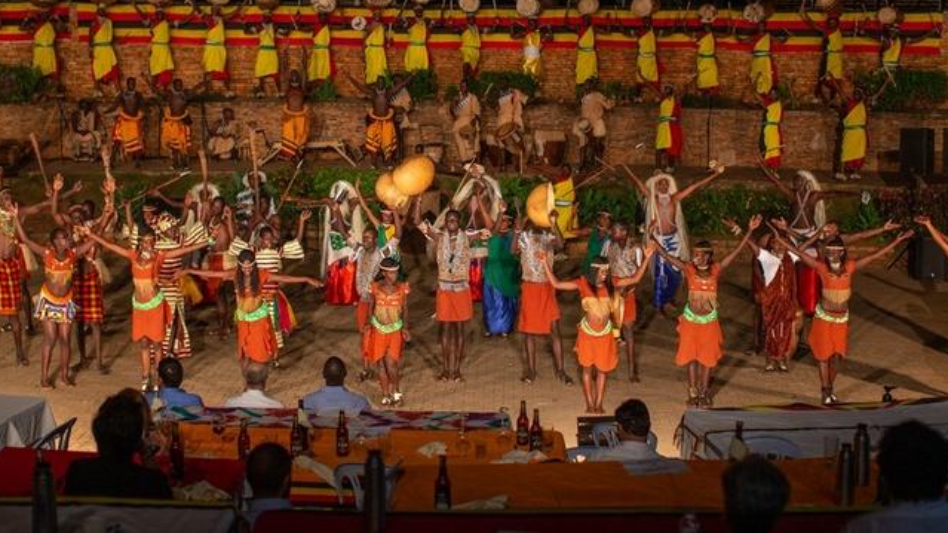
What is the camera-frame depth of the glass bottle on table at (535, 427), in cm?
948.4
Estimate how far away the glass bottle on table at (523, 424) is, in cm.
942.2
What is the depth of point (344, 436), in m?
9.023
